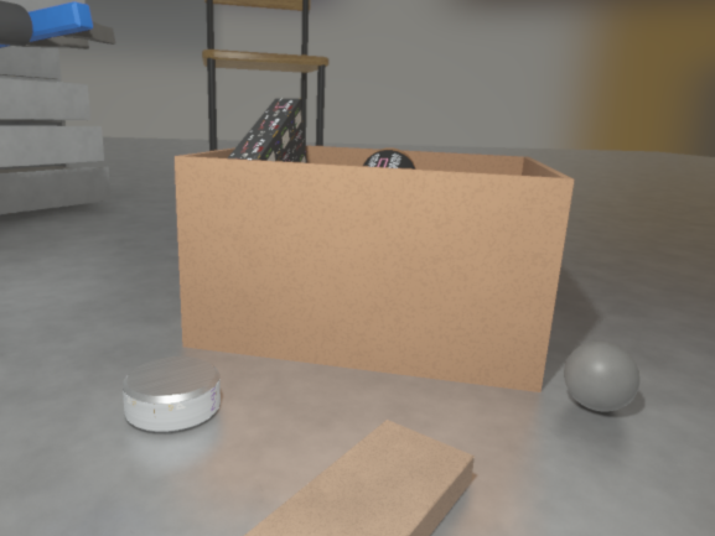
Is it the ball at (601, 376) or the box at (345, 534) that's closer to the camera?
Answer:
box
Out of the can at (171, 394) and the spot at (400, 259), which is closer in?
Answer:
can at (171, 394)
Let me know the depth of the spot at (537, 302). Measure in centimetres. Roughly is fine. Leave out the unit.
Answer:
54
